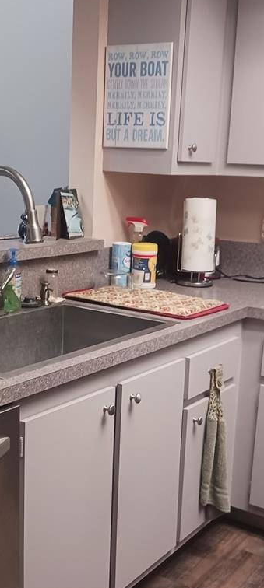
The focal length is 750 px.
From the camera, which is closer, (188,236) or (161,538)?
(161,538)

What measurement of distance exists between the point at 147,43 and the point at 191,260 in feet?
2.53

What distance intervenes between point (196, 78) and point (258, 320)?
0.85 meters

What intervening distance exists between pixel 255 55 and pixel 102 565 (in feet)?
5.94

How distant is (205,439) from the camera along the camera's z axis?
2433 millimetres

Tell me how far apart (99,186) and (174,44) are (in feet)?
1.78

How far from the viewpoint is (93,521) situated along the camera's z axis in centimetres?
193

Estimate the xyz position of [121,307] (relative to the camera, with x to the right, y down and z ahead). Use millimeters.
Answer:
(-32, 44, 2376)

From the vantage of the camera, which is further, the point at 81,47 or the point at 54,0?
the point at 54,0

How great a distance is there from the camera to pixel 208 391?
7.91 ft

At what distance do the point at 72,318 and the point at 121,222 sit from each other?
1.99 feet

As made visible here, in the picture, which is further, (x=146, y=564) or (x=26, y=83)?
(x=26, y=83)

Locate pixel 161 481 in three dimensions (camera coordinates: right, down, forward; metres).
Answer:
(0.09, 0.57, 2.22)

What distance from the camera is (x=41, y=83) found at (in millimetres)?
4291

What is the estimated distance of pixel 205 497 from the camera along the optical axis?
247 centimetres

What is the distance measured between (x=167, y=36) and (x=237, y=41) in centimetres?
35

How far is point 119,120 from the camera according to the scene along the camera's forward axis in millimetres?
2644

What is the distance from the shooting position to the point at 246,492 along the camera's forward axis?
2.65m

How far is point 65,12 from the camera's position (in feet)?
13.8

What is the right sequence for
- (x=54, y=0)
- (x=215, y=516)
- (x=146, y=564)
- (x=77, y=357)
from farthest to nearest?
(x=54, y=0) → (x=215, y=516) → (x=146, y=564) → (x=77, y=357)

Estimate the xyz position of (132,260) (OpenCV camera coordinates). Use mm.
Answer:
(0, -122, 2741)

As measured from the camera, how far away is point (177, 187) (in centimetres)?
318

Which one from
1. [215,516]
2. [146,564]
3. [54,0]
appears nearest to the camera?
[146,564]
